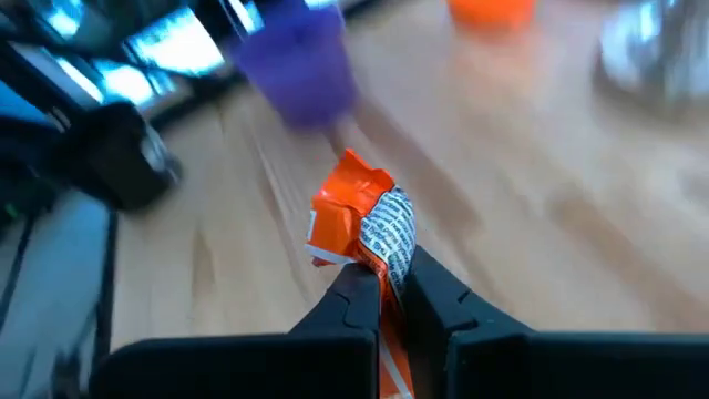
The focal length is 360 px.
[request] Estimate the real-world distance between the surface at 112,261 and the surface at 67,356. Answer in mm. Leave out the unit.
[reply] 120
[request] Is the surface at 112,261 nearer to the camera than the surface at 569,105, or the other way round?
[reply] surface at 569,105
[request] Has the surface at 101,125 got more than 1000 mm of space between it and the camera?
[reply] no
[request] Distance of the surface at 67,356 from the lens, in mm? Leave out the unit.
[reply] 395
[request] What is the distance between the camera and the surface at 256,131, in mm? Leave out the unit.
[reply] 540
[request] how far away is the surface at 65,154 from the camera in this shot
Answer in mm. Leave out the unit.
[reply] 495
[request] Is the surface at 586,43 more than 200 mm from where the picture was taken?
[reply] yes
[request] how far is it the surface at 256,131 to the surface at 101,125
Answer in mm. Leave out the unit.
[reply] 222
